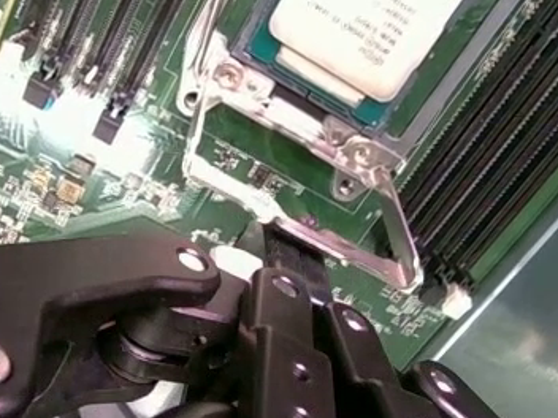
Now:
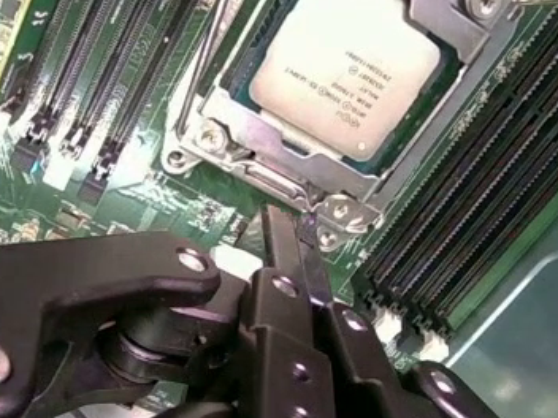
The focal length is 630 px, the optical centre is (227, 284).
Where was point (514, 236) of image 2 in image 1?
[539, 184]
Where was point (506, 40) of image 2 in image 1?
out of view
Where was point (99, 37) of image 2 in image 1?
out of view
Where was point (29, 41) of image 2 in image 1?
out of view
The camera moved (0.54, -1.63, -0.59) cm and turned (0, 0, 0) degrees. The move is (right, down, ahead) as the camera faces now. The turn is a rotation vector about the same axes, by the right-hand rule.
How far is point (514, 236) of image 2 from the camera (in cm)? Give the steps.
Match in image 1: (539, 184)
Lens distortion: small
Corrected for the turn = (539, 184) rotated by (0, 0, 0) degrees = (539, 184)
Parallax in y = 184 - 236 = -52 px
Pixels from centre = 184 - 284 = -100 px
Depth = (focal length * move down - pixels from centre * move ahead) / parallax = (630 * (-1.63) - (-100) * (-0.59)) / (-52) = (-1026.9 - 59) / (-52) = -1085.9 / (-52) = 20.9 cm
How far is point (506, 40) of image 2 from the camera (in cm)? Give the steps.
Match in image 1: out of view, so can't triangulate
Depth: about 17.7 cm
